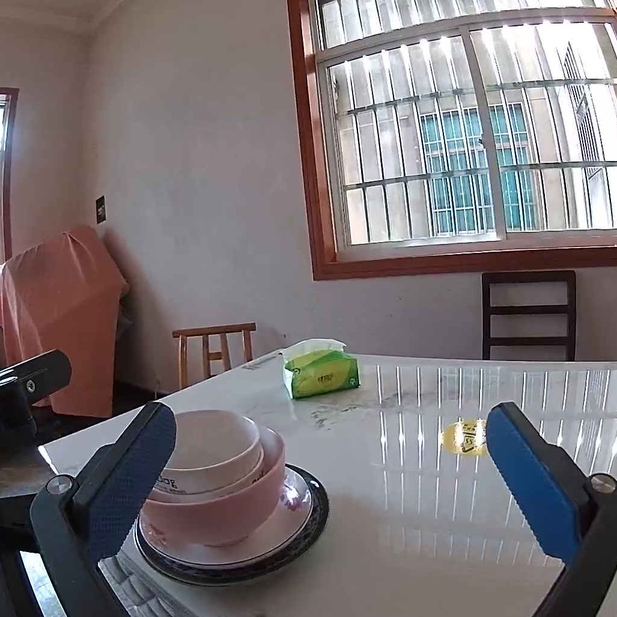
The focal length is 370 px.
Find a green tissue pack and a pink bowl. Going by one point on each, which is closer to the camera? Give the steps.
Green tissue pack: pixel (313, 365), depth ~ 67.8 cm
Pink bowl: pixel (227, 519), depth ~ 23.1 cm
Comparison: 23.1 < 67.8
Answer: pink bowl
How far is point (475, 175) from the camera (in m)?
1.361
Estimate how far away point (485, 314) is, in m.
1.209
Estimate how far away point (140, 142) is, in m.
2.009
